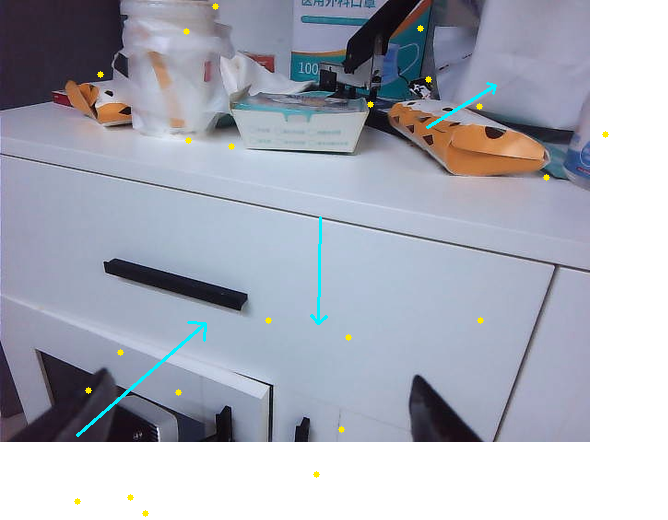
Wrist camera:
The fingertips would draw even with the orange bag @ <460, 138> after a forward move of 25.4 cm.
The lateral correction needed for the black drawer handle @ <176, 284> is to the left.
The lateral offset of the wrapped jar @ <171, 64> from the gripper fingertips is 11.8 cm to the left.
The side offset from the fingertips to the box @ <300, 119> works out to 0.3 cm to the right.
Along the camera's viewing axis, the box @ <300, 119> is 37.4 cm out.
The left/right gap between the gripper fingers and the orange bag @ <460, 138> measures 12.9 cm to the right.
